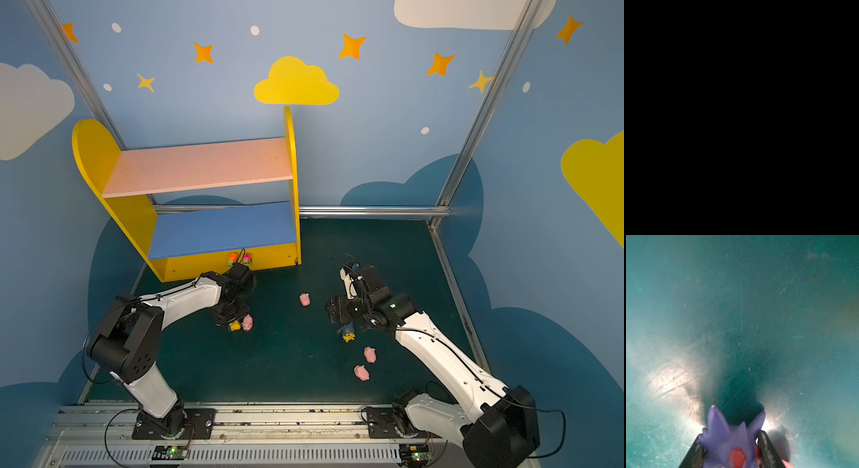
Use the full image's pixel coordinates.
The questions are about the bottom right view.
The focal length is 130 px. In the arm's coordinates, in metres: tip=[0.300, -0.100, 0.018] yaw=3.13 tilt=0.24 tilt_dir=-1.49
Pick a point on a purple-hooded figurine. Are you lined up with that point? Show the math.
Purple-hooded figurine: at (727, 436)
Where the gripper would land: (727, 439)
Error right in the image ≈ 0.000 m
Error up in the image ≈ 0.008 m
Image right, in the arm's axes = (cos(yaw), sin(yaw)) = (cos(3.13), sin(3.13)) = (-1.000, 0.012)
Image up, in the arm's axes = (-sin(yaw), cos(yaw)) = (-0.012, -1.000)
Move = error right × image right + error up × image up = 0.000 × (-1.000, 0.012) + 0.008 × (-0.012, -1.000) = (0.000, -0.008) m
Target = tip + move = (0.300, -0.100) + (0.000, -0.008) = (0.300, -0.108) m
Distance to move = √(0.000² + (-0.008)²) = 0.008 m
Lined up (within 0.02 m)? 0.008 < 0.02, so yes
